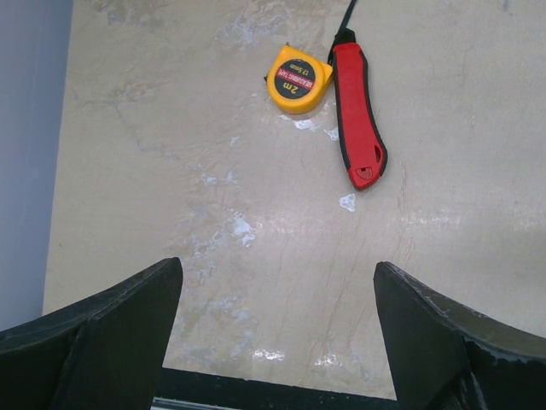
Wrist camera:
Please tell me the depth of the red folding knife at x=358, y=115 as seen from the camera. I need it in centimeters. Round it. Return JSON. Answer: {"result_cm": 34}
For this image, is the spot at pixel x=47, y=114 less than 20 centimetres away from the camera? Return JSON. Answer: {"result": false}
Can you tell how far the yellow tape measure at x=298, y=79 is from the camera? I need it in centimeters. Round it. Return JSON. Answer: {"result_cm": 35}
Is the distance from the camera to the spot at pixel x=374, y=207 greater than the distance to the spot at pixel x=167, y=54? Return JSON. Answer: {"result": false}
Check whether the spot at pixel x=40, y=249 lies at a greater depth than the spot at pixel x=320, y=94. Return JSON. Answer: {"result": true}
